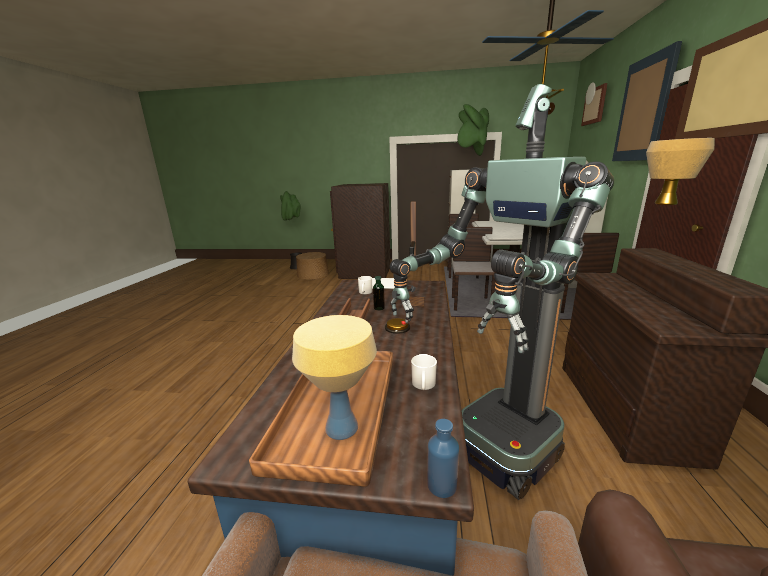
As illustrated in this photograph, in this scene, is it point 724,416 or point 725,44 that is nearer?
point 724,416

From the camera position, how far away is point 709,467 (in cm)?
171.2

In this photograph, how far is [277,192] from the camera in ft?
19.004

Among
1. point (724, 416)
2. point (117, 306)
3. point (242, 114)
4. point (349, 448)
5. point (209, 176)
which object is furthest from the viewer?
point (209, 176)

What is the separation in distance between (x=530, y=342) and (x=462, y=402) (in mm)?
831

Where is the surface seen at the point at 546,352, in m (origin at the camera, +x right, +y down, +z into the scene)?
(0.772, 0.306, 1.596)

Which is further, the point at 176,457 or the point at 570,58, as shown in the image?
the point at 570,58

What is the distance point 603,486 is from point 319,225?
17.106 ft

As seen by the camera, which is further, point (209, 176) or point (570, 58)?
point (209, 176)

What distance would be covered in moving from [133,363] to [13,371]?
961 millimetres

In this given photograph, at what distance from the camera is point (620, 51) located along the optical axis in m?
3.661

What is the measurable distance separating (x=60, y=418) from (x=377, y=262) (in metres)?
3.484

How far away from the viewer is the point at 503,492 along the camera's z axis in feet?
5.363

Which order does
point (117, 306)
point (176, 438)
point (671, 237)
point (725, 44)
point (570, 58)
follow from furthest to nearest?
point (570, 58)
point (117, 306)
point (671, 237)
point (725, 44)
point (176, 438)

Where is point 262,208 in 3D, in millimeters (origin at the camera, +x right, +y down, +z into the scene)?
(-2142, -1401, 5923)

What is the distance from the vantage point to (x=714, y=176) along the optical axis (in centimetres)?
234.5

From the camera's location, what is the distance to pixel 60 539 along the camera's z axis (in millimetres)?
1487

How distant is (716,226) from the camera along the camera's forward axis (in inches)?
91.46

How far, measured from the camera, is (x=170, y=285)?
192.11 inches

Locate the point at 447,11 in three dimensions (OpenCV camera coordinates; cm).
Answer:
(57.3, -249.4, 303.0)

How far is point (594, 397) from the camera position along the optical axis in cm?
210.0

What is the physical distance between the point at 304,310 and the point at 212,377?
1.363 meters

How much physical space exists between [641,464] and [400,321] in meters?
1.498
